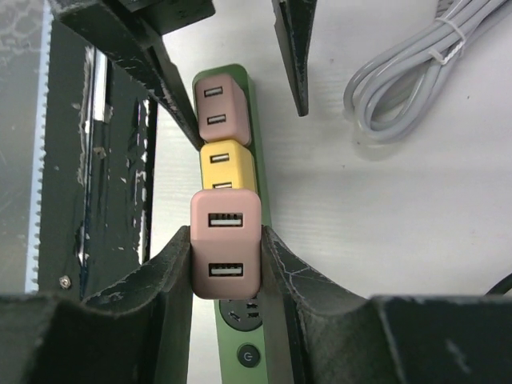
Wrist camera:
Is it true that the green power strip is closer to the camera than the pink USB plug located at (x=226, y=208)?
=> no
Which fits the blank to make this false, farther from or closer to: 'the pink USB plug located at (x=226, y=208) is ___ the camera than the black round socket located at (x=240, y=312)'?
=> farther from
